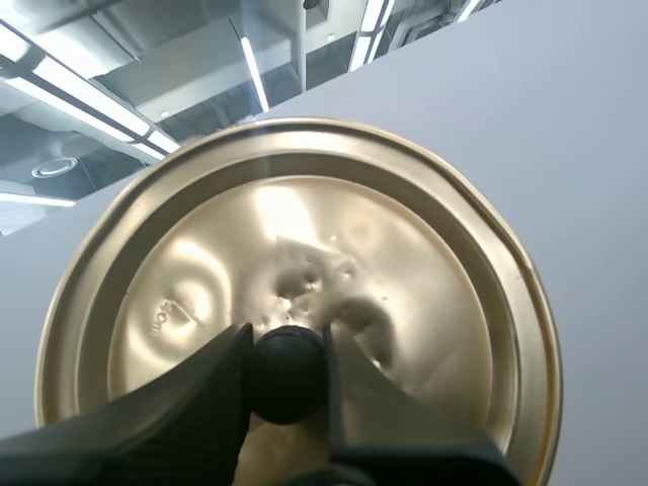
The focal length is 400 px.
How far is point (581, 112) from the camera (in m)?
0.27
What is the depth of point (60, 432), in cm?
6.2
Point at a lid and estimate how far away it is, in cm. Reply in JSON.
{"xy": [309, 223], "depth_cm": 14.1}
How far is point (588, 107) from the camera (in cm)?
26.6
